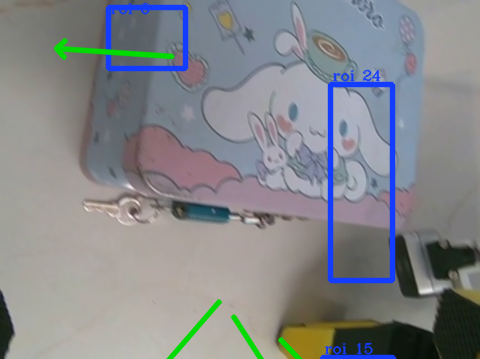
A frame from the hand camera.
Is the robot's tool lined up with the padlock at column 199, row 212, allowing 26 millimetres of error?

no

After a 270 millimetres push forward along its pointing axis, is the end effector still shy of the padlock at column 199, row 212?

no

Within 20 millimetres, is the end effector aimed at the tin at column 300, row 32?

no

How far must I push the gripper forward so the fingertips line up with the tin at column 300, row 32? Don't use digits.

one hundred thirty-two millimetres

